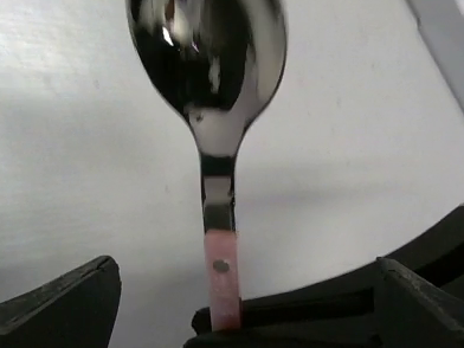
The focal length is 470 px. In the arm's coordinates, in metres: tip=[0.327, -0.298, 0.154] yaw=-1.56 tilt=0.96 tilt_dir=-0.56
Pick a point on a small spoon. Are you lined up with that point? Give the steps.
Small spoon: pixel (207, 19)
Going straight down, the gripper lands at: (219, 260)
Offset right in the picture ≈ -0.015 m
Offset up in the picture ≈ 0.073 m
Picture right, in the arm's axes = (cos(yaw), sin(yaw)) = (cos(-1.56), sin(-1.56)) = (0.011, -1.000)
Picture up, in the arm's axes = (-sin(yaw), cos(yaw)) = (1.000, 0.011)
Move = offset right × picture right + offset up × picture up = -0.015 × (0.011, -1.000) + 0.073 × (1.000, 0.011) = (0.073, 0.016) m
New position = tip + move = (0.327, -0.298) + (0.073, 0.016) = (0.400, -0.282) m
Length of the move = √(0.073² + 0.016²) = 0.075 m
Lined up (within 0.02 m)? 0.075 ≥ 0.02, so no
